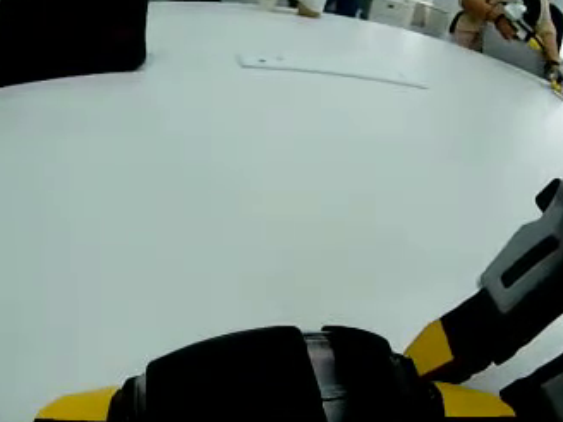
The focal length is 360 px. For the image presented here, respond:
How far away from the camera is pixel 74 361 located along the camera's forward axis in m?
0.141

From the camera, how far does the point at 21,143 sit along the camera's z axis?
0.871ft

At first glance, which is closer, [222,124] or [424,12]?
[222,124]

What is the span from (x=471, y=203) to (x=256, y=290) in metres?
0.217

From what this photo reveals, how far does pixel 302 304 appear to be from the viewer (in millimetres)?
190

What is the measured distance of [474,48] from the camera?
1236mm

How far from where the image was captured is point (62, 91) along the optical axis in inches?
13.78

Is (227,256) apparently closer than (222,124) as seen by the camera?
Yes

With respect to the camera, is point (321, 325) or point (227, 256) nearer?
point (321, 325)

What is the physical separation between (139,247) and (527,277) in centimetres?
19.6

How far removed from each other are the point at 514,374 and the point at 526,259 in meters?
0.106

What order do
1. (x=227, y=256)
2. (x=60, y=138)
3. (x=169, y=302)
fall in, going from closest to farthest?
(x=169, y=302) < (x=227, y=256) < (x=60, y=138)

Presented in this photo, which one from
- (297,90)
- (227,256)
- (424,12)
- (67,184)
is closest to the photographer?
(227,256)

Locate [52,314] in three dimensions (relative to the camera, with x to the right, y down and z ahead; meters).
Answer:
(-0.119, 0.053, 0.156)

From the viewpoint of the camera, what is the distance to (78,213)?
0.214 metres

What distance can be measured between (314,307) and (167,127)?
0.212 metres

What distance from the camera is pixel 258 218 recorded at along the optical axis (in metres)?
0.237

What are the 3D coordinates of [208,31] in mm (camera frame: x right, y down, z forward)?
(-134, -331, 605)

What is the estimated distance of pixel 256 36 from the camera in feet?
1.997

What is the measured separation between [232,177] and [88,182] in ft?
0.355

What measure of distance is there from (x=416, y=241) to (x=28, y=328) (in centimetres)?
24.9

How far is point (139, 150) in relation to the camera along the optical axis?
277mm

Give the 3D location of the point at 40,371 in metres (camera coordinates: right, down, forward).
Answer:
(-0.114, 0.074, 0.132)
